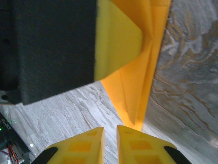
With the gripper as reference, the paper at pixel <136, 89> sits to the right.
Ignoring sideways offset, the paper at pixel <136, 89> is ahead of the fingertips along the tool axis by 0.016 m.
